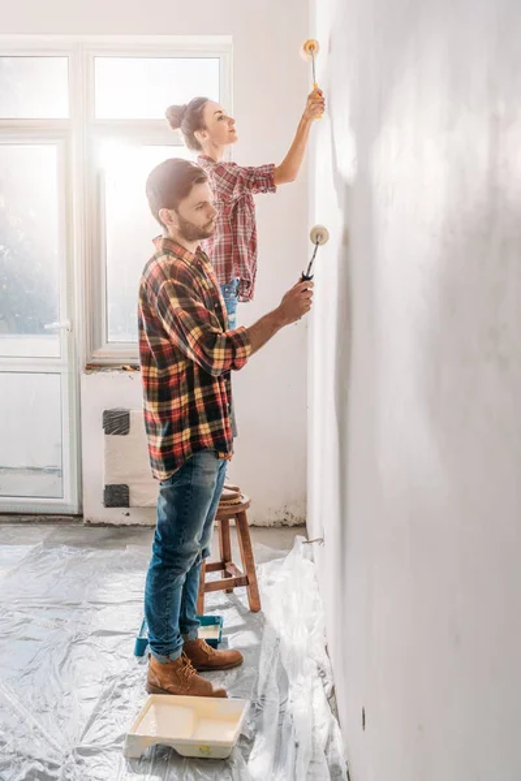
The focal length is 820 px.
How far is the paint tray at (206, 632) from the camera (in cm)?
260.5
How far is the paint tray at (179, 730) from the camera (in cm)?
201.4
